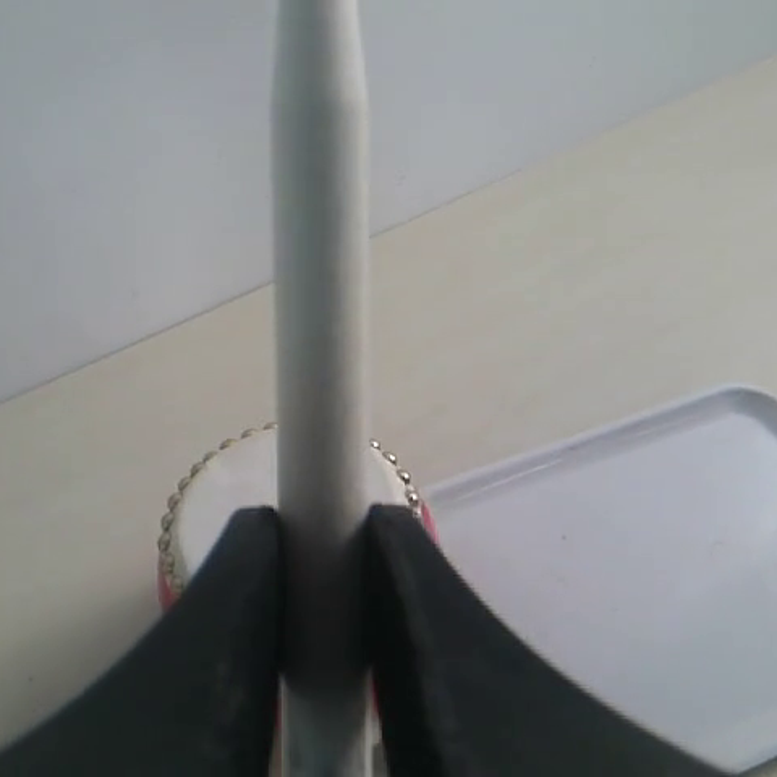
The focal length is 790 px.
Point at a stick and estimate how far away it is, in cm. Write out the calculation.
Location: (318, 292)
Edges: (276, 388), (364, 388)
Apparent size = 364 - 276 = 88 px
Actual size ≈ 1.2 cm
Distance = focal length × actual size / apparent size = 790 × 1.2 / 88 = 10.8 cm
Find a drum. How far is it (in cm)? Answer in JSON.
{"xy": [224, 497], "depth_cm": 37.0}
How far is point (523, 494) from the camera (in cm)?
48.1
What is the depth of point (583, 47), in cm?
70.6
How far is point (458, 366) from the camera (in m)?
0.572
